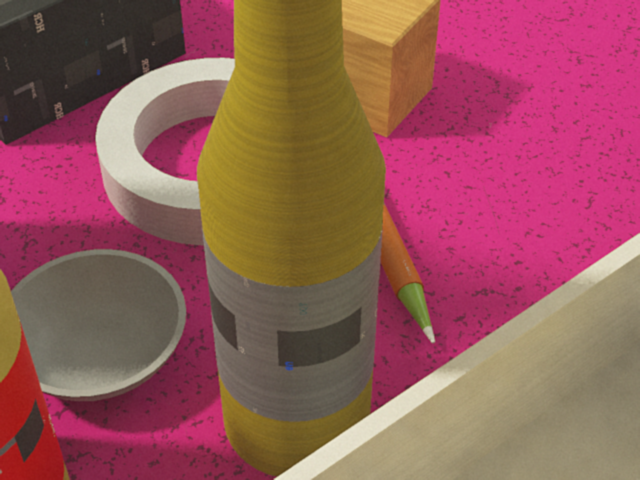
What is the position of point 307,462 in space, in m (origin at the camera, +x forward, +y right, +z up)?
(0.344, -0.004, -0.070)

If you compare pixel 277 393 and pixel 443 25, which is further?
pixel 443 25

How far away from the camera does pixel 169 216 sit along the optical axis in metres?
0.500

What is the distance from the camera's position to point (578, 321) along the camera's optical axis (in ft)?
1.335

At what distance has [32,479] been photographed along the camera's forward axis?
14.86 inches

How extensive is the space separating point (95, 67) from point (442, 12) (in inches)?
8.14

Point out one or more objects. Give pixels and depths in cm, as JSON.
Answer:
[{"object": "block", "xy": [390, 56], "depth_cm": 52.4}]

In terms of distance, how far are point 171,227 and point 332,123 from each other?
0.680ft

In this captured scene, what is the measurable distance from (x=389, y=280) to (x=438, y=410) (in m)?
0.122

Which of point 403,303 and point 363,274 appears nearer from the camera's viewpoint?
point 363,274

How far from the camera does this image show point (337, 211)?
32.5 cm

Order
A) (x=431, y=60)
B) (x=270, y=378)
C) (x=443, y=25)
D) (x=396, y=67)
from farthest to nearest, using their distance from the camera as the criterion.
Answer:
(x=443, y=25), (x=431, y=60), (x=396, y=67), (x=270, y=378)

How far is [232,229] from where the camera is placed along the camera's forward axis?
1.085ft

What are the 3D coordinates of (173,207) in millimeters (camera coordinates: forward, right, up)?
(495, -67, 15)

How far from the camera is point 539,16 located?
637mm

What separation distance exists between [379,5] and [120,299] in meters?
0.195

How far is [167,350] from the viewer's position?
1.436 ft

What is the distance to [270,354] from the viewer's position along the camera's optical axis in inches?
14.50
